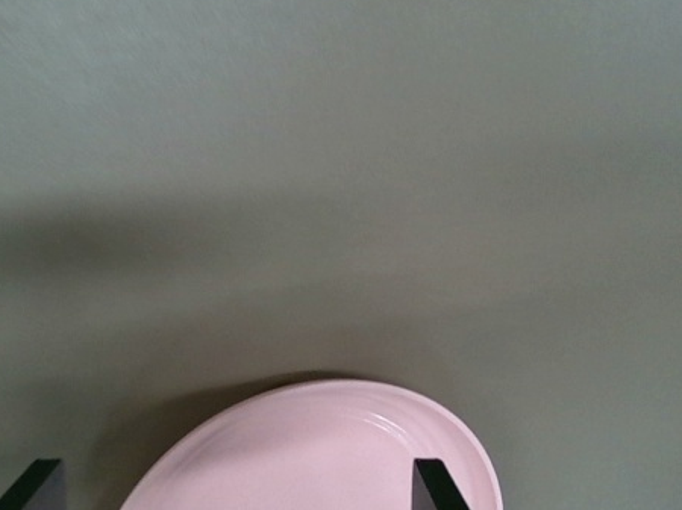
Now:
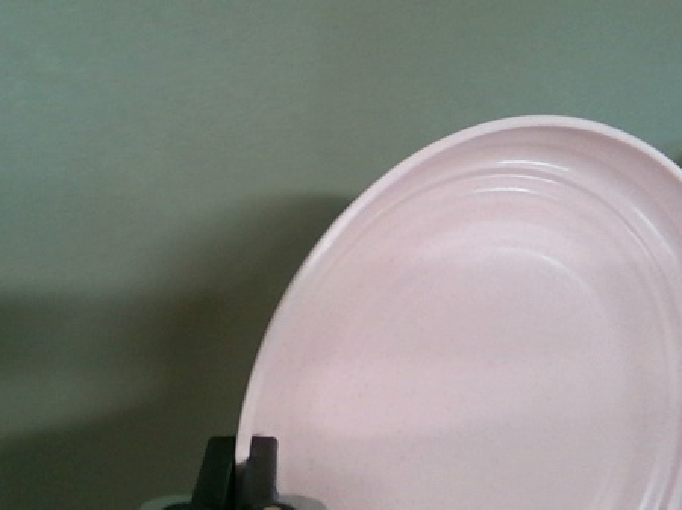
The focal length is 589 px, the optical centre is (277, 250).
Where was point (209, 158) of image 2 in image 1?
[412, 67]
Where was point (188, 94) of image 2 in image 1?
[388, 4]
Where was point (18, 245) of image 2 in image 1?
[249, 175]
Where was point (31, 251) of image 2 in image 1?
[260, 180]
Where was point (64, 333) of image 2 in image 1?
[294, 251]
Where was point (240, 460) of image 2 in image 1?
on the gripper
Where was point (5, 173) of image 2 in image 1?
[231, 109]
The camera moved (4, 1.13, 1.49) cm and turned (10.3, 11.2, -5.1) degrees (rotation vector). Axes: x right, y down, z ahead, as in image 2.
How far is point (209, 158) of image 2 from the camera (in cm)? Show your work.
In image 1: (412, 67)
Lens distortion: small
With the camera's turn undone = (412, 67) rotated by (-10.3, -11.2, 5.1) degrees = (302, 188)
Shift in x = 302 - 209 = 93 px
Pixels from centre = 302 - 277 = 25 px
Depth = (focal length · move right - pixels from centre · move ahead) / shift = (589 · 4 - 25 · 1.49) / 93 = (2356 - 37.25) / 93 = 2318.75 / 93 = 24.9 cm
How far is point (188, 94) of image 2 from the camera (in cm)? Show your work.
In image 1: (388, 4)
Lens distortion: small
With the camera's turn undone = (388, 4) rotated by (-10.3, -11.2, 5.1) degrees = (284, 129)
Shift in x = 284 - 188 = 96 px
Pixels from centre = 284 - 277 = 7 px
Depth = (focal length · move right - pixels from centre · move ahead) / shift = (589 · 4 - 7 · 1.49) / 96 = (2356 - 10.43) / 96 = 2345.57 / 96 = 24.4 cm
